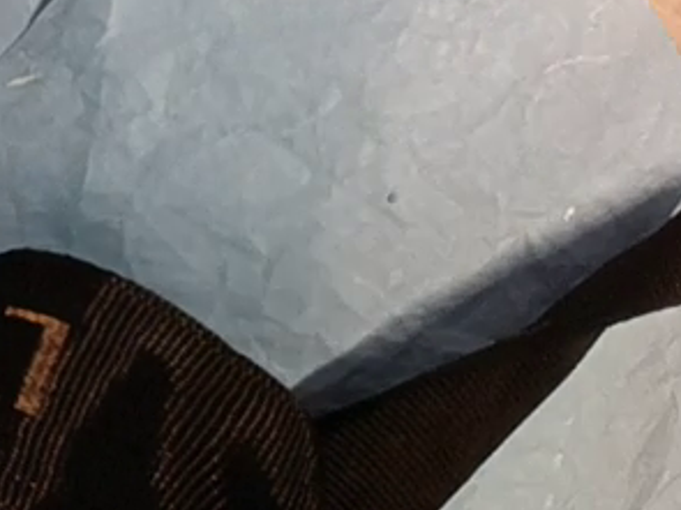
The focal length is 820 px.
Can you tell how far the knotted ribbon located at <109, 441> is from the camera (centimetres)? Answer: 8.6 centimeters
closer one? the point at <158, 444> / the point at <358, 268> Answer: the point at <158, 444>
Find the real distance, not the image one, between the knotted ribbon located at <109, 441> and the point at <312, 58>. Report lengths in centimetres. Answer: 6.1 centimeters
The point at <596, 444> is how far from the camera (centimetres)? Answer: 12.8 centimeters
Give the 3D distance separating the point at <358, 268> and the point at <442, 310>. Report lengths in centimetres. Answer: 1.5 centimeters
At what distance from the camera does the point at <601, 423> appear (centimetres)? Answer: 12.9 centimeters
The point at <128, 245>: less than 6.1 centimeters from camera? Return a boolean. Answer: false
